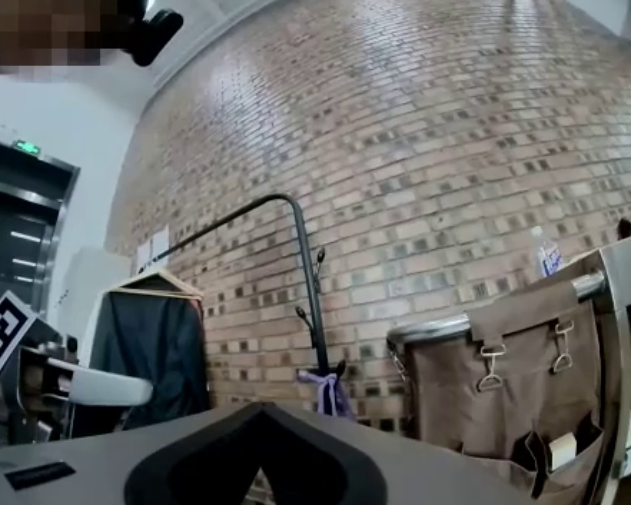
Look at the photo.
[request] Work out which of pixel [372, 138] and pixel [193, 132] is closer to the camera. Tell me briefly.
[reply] Pixel [372, 138] is the nearer one.
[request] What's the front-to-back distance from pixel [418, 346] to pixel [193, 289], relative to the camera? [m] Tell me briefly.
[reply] Close to 0.652 metres.
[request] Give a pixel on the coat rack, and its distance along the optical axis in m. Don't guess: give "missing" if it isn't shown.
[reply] [312, 285], 0.555 metres
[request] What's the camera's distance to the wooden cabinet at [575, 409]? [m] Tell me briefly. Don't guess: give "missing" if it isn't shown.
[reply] missing
